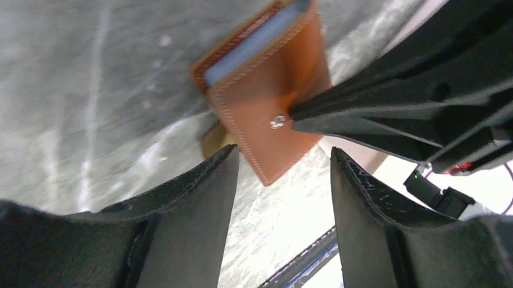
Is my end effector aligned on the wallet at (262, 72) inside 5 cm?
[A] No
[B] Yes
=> [B] Yes
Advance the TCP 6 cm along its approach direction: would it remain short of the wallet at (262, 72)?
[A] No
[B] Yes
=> [A] No
